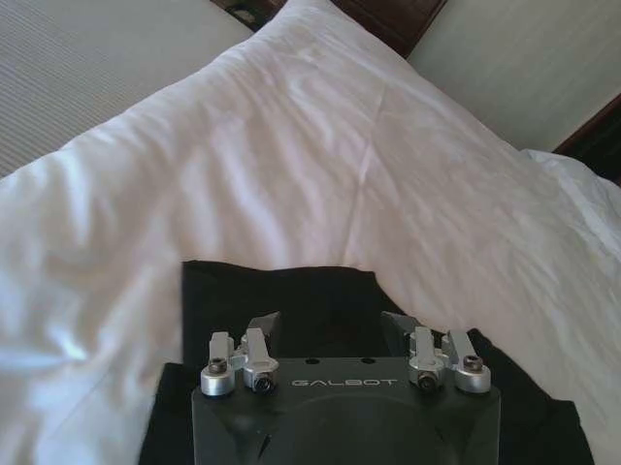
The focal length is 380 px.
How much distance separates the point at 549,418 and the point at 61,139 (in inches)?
29.38

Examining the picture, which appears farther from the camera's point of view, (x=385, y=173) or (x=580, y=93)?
(x=580, y=93)

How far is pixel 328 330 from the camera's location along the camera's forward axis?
13.67 inches

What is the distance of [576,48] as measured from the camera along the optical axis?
2.768 metres

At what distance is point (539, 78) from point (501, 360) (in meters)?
3.207

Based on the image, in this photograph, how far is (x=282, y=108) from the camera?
0.619m

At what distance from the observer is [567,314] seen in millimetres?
646

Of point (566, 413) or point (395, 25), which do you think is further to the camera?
point (395, 25)

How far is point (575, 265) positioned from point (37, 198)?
92.4 centimetres

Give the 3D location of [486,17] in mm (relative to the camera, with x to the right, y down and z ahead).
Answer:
(1258, -1598, 2756)

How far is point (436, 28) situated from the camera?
2.851 m

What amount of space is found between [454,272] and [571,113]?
10.735 ft

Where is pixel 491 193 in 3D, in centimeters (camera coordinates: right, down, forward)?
(39.7, -9.9, 85.0)

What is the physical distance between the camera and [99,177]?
0.334 meters

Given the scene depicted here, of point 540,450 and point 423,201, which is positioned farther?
point 423,201

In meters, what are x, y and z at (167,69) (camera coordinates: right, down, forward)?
(-0.320, -0.370, 0.834)

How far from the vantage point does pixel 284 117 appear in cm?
59.7

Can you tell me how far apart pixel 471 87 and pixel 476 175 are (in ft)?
8.465

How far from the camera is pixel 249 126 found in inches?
20.35

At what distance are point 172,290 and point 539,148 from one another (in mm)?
3637

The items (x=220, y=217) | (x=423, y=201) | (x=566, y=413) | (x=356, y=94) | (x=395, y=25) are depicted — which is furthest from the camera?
(x=395, y=25)

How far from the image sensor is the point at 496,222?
2.454ft

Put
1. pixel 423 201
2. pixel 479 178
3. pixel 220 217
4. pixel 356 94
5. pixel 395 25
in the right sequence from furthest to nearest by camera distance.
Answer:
1. pixel 395 25
2. pixel 479 178
3. pixel 356 94
4. pixel 423 201
5. pixel 220 217
